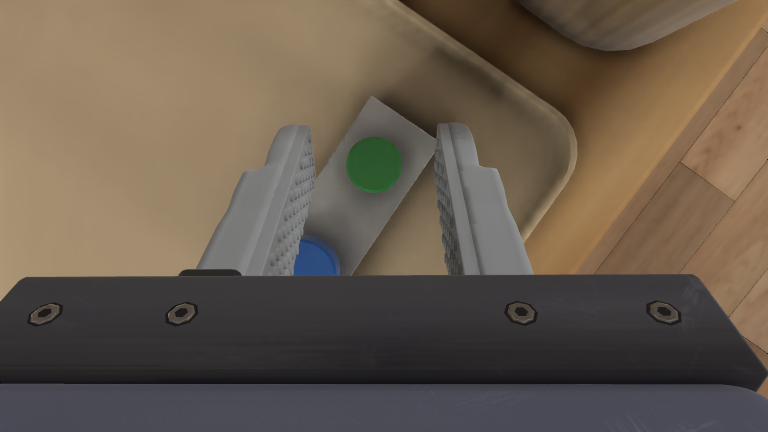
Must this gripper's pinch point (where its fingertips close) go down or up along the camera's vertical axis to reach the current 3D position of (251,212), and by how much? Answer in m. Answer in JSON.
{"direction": "down", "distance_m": 0.021}

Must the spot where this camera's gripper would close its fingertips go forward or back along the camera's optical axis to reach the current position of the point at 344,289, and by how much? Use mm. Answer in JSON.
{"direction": "back", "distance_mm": 86}

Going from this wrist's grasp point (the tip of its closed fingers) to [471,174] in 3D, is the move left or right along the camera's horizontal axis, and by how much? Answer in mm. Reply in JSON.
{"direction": "right", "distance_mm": 26}

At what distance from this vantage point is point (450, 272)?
0.115 m

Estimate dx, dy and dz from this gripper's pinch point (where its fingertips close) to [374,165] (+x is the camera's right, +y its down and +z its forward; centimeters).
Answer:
(0.0, 0.4, 1.0)

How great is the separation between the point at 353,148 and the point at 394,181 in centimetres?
1.9

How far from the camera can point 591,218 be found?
0.203 meters

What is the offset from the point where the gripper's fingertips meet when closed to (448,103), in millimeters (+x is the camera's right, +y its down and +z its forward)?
(29, -24, 34)

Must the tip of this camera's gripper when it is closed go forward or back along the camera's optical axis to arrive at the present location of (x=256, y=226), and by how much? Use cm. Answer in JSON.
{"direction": "back", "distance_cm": 5.2}

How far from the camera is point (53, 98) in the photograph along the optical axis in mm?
201

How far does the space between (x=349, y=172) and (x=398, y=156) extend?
0.018 meters

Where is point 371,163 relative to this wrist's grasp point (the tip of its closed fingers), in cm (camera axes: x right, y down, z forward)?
(-0.1, 0.3, 1.0)

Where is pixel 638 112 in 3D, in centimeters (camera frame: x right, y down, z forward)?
(10.4, -4.2, 19.9)

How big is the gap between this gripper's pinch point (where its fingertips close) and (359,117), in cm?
2.7

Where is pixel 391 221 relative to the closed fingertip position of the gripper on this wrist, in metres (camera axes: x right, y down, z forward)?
(0.006, 0.024, 0.039)

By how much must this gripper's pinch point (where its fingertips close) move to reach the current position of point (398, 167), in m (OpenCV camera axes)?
(0.008, 0.005, 0.010)

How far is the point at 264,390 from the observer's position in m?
0.062

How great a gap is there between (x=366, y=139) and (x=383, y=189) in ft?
0.061

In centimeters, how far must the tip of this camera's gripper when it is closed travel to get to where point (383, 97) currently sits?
4.4

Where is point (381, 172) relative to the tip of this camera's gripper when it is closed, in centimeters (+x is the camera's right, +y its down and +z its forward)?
(0.2, 0.6, 1.1)
